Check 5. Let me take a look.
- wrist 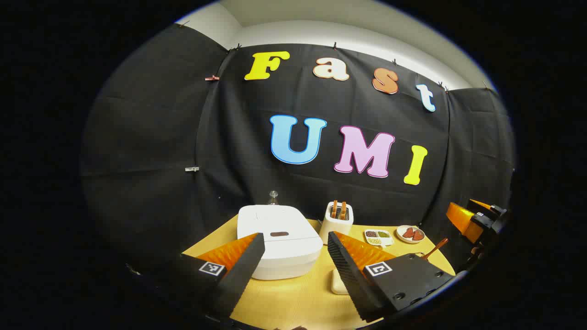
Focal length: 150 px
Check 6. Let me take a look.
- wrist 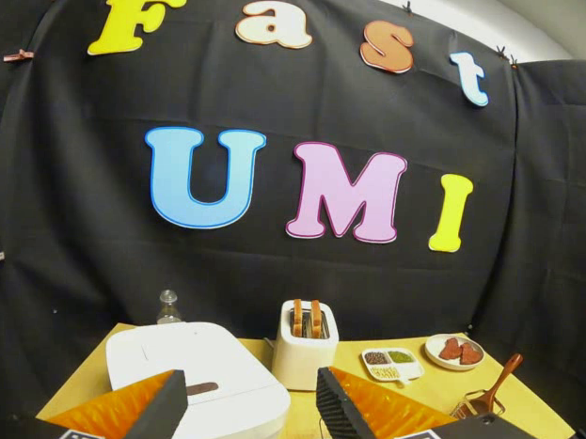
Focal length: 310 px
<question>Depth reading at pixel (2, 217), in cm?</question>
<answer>57.9</answer>
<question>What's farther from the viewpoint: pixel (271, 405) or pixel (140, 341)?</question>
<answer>pixel (140, 341)</answer>
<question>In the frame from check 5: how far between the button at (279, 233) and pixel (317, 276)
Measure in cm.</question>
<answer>24.8</answer>
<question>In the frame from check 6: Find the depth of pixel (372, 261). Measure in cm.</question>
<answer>90.1</answer>
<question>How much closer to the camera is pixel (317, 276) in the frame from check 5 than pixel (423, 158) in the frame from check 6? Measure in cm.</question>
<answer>52.2</answer>
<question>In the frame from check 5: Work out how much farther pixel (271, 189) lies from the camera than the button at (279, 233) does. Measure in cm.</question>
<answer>50.9</answer>
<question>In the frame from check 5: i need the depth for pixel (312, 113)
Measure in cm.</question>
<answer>79.8</answer>
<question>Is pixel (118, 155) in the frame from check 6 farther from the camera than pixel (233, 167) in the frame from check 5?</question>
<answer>No.</answer>
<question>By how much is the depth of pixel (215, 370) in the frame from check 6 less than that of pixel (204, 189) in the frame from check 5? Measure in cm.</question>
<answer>50.2</answer>
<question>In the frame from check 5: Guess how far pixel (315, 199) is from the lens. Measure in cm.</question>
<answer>85.1</answer>
